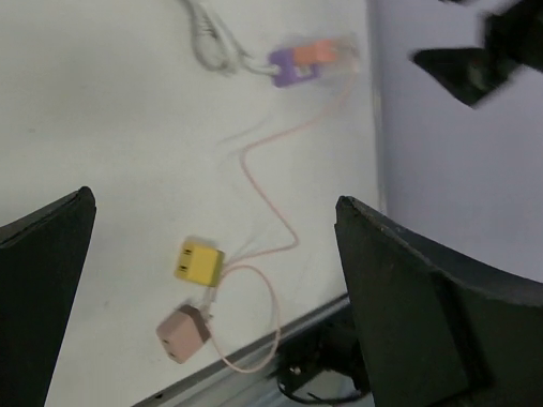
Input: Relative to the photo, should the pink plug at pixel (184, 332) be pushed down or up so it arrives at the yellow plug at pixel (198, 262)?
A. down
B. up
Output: B
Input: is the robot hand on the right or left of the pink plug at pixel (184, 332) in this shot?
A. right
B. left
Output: A
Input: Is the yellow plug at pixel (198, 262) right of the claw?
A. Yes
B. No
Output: B
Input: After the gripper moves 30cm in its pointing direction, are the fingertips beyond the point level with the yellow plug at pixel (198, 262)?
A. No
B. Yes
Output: B
